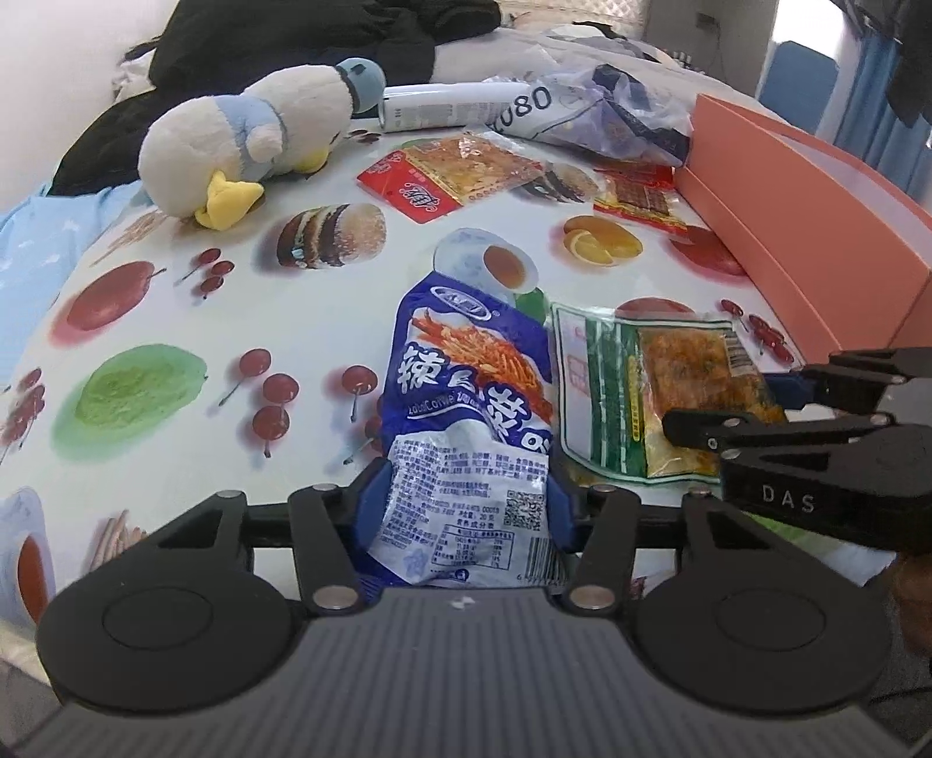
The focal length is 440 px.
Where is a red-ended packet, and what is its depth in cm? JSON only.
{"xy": [431, 177], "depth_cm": 34.9}
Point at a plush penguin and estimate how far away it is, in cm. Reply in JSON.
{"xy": [205, 156], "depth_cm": 25.7}
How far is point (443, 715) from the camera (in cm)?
3.8
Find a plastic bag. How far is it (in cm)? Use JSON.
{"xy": [600, 109], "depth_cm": 38.5}
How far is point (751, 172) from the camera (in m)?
0.29
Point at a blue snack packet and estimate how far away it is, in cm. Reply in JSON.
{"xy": [467, 411], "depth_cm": 15.5}
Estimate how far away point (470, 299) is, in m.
0.20
